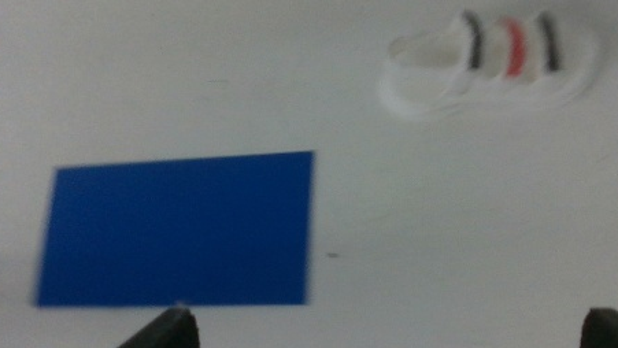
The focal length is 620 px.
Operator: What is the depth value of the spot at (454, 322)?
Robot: 33.9 centimeters
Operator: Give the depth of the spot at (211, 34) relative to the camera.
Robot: 48.6 centimeters
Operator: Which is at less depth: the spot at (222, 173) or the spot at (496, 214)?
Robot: the spot at (496, 214)
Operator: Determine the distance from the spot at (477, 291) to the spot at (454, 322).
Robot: 2.2 centimeters
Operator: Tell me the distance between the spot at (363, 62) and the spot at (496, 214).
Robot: 14.5 centimeters
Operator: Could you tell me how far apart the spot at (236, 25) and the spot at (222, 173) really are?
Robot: 12.6 centimeters
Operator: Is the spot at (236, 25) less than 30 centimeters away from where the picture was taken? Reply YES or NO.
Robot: NO
